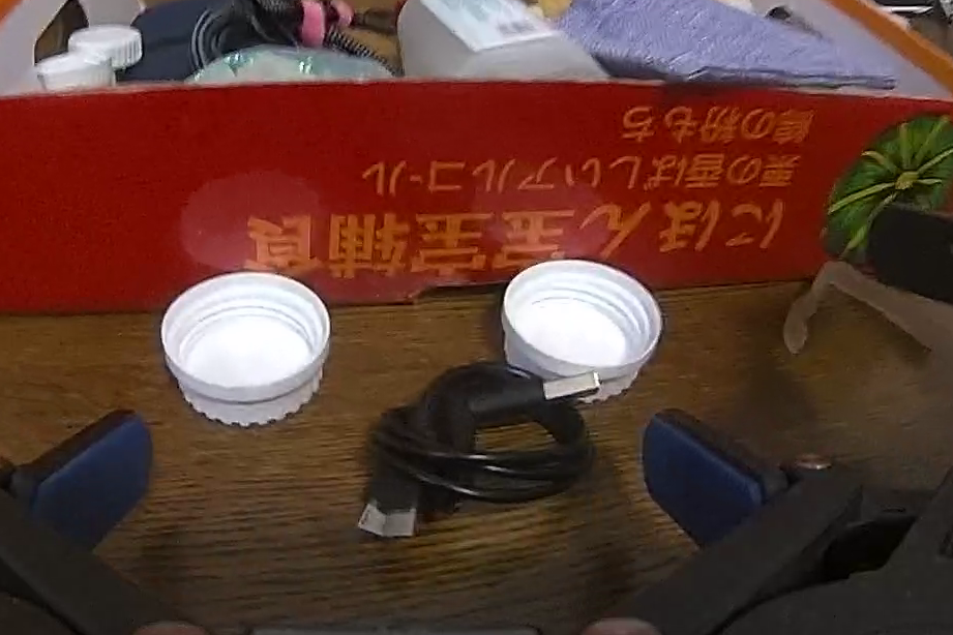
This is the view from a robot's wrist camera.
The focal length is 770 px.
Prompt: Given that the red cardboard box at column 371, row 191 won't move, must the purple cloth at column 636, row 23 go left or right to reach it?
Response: left

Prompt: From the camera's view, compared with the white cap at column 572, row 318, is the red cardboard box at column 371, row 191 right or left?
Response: left

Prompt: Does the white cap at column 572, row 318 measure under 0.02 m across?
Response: No

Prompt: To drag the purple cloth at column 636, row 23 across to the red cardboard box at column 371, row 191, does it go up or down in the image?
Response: down

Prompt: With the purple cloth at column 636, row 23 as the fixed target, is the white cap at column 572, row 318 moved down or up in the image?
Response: up

